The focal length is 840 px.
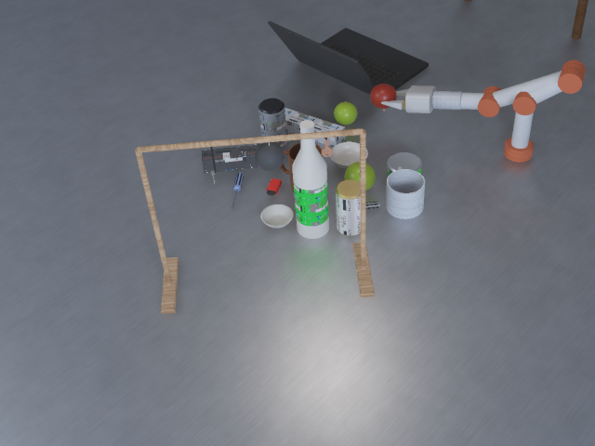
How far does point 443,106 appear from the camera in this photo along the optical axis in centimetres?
211.0

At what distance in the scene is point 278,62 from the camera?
2.499m

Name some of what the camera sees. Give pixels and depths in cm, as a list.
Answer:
- can (272, 118): 212.6 cm

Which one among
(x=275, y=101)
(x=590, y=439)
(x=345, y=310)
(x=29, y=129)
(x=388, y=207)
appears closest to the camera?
(x=590, y=439)

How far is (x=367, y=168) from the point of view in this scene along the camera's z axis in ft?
6.638

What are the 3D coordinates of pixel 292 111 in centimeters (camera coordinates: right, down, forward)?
(-1.4, -29.7, 225.2)

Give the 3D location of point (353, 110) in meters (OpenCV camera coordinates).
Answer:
(0.149, -0.298, 2.227)

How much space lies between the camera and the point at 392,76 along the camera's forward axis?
7.842ft

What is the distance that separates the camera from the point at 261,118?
214.2cm

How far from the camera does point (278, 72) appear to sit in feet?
8.082

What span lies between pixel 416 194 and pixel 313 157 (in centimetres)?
28.1

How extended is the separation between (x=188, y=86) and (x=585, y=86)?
1.114 m

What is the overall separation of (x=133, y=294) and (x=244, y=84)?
0.824m

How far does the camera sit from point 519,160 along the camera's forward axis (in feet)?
6.886

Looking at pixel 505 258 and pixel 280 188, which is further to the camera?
pixel 280 188

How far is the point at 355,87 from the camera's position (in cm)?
237.9

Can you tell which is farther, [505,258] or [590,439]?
[505,258]

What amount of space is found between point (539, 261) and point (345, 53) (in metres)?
0.947
